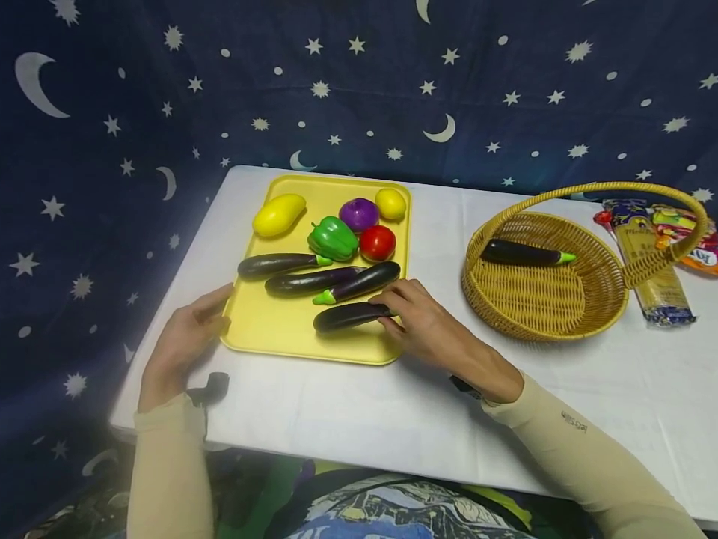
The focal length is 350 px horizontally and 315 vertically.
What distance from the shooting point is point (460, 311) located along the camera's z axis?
609mm

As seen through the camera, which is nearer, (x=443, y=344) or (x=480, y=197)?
(x=443, y=344)

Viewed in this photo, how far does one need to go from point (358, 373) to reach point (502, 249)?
346 millimetres

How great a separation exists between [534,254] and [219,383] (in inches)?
22.97

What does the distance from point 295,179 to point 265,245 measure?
179mm

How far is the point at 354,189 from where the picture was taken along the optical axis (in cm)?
73.3

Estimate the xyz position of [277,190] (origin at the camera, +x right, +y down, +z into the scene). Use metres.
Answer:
(-0.174, -0.186, 0.741)

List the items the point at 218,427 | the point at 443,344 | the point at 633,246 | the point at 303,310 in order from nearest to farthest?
the point at 443,344 < the point at 218,427 < the point at 303,310 < the point at 633,246

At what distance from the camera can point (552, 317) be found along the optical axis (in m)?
0.606

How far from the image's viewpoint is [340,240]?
61.4cm

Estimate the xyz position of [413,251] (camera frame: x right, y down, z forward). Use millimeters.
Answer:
(105, -38, 674)

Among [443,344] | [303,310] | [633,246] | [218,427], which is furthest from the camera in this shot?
[633,246]

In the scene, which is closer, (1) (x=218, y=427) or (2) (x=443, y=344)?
(2) (x=443, y=344)

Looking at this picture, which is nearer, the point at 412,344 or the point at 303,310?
the point at 412,344

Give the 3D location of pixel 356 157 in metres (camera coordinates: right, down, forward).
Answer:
(-0.006, -0.277, 0.774)

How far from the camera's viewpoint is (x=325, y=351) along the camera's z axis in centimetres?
56.4

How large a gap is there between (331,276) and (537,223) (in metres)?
0.397

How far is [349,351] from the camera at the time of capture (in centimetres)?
56.3

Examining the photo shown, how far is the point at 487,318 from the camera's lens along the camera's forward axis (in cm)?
58.5

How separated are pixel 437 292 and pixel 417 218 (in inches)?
7.38

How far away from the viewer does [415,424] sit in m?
0.510

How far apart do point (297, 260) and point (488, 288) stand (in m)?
0.350

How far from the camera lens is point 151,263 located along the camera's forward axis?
55.8 cm
